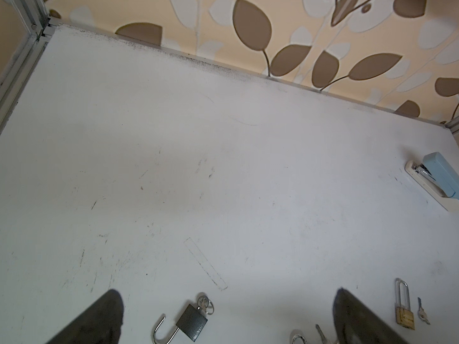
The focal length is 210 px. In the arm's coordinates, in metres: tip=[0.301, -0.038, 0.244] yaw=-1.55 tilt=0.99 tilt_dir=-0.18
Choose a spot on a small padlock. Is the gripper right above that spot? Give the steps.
Small padlock: at (404, 312)
Spot straight below the gripper: (178, 304)
Gap right in the picture ≈ 0.389 m
Gap up in the picture ≈ -0.016 m
Picture right, in the arm's axes = (cos(yaw), sin(yaw)) = (cos(-1.55), sin(-1.55)) = (0.021, -1.000)
Picture up, in the arm's axes = (-sin(yaw), cos(yaw)) = (1.000, 0.021)
Move = gap right × picture right + gap up × picture up = 0.389 × (0.021, -1.000) + (-0.016) × (1.000, 0.021) = (-0.008, -0.389) m
Goal = tip + move = (0.301, -0.038) + (-0.008, -0.389) = (0.293, -0.427) m
Length of the move = √((-0.008)² + (-0.389)²) = 0.389 m
Lined up (within 0.02 m)? 0.389 ≥ 0.02, so no
